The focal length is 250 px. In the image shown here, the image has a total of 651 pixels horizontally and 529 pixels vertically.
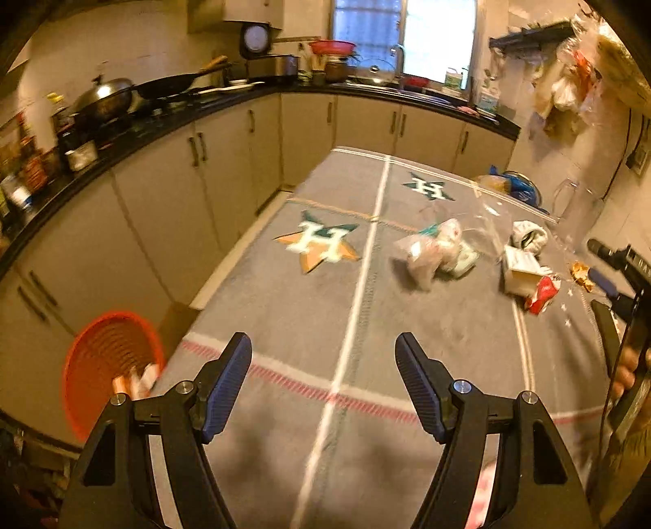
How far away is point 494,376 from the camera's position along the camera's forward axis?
189mm

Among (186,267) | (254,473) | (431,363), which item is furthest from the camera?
(186,267)

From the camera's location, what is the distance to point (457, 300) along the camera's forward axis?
0.833 ft

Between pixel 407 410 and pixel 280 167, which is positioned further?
pixel 280 167

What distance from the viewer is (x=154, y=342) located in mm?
255

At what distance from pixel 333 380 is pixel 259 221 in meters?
1.416

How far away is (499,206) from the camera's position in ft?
1.399

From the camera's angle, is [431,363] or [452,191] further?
[452,191]

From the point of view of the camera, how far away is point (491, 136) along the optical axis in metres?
1.023

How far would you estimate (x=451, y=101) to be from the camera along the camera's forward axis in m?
1.326

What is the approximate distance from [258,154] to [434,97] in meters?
1.193

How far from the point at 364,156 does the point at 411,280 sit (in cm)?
35.8

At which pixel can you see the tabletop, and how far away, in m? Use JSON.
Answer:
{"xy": [284, 309], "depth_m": 0.233}

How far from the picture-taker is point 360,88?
1.178 metres

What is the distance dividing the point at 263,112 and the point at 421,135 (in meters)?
0.894

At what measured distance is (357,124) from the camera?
126.6cm

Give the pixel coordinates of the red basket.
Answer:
(108, 366)

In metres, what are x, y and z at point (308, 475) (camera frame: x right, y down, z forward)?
(-0.011, 0.146, 0.133)

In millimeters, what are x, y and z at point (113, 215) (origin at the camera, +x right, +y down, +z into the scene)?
(-631, -165, 540)
